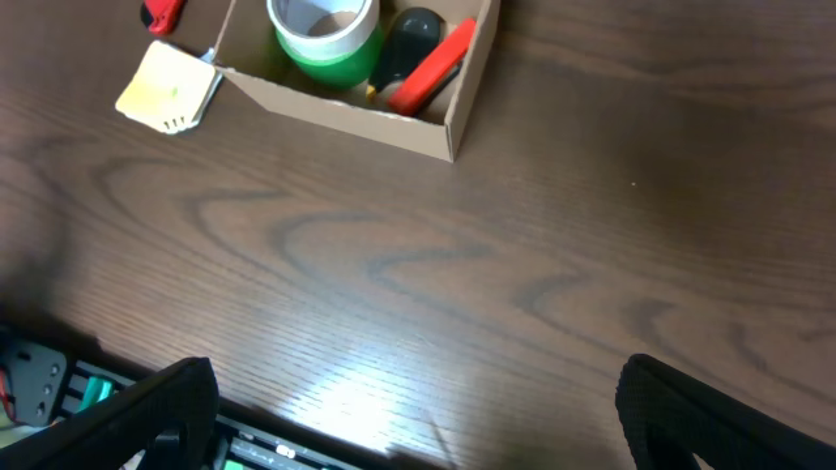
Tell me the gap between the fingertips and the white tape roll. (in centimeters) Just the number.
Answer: 28.8
